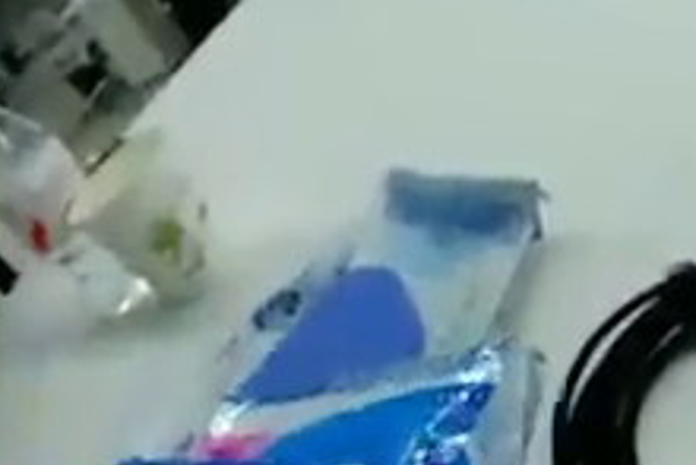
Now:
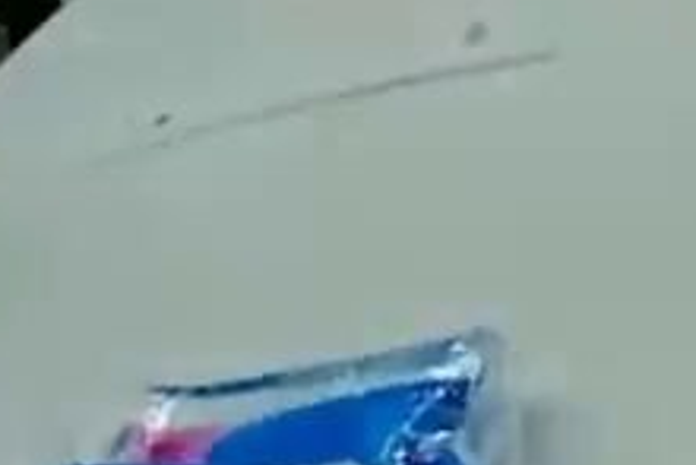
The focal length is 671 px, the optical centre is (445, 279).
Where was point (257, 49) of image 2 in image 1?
out of view
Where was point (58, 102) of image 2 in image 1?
out of view
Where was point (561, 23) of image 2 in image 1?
out of view
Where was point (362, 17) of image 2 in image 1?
out of view
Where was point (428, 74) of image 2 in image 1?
out of view
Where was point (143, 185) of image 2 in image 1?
out of view
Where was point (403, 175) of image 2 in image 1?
out of view
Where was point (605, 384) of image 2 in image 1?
out of view
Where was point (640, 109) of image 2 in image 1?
out of view
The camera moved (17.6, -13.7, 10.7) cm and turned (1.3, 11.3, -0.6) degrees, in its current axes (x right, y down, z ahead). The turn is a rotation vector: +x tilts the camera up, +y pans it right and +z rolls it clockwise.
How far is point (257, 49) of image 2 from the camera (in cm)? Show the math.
In image 1: out of view, so can't triangulate
Estimated depth: about 42.5 cm
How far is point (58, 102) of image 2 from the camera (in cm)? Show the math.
In image 1: out of view, so can't triangulate
Estimated depth: about 51.0 cm
